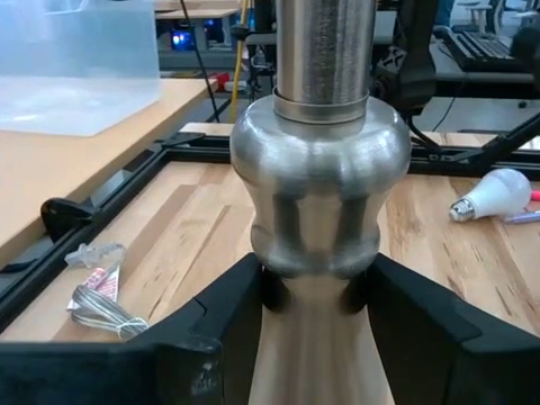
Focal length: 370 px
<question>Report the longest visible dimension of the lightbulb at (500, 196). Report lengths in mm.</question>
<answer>85mm</answer>
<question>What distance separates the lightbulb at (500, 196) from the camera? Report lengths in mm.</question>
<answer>453mm</answer>
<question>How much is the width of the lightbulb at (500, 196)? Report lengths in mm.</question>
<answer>55mm</answer>
